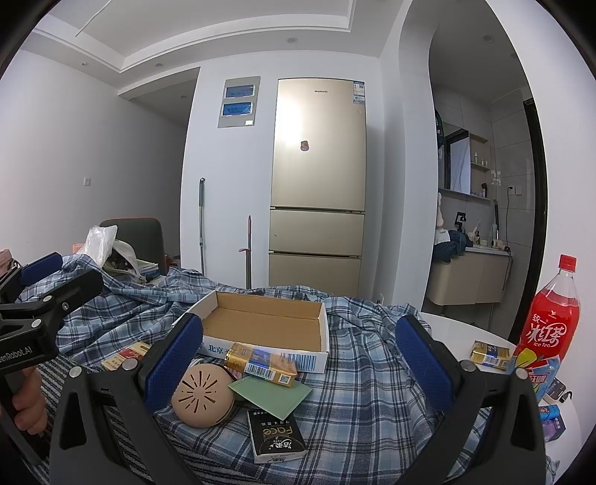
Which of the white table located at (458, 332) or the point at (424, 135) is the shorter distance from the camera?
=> white table located at (458, 332)
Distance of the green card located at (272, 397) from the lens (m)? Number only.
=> 0.209
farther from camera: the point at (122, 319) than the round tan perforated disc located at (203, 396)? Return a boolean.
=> True
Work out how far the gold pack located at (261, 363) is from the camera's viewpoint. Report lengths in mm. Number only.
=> 243
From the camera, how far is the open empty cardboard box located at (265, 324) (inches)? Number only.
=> 17.0
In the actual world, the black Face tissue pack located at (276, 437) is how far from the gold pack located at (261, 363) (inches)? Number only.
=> 3.7
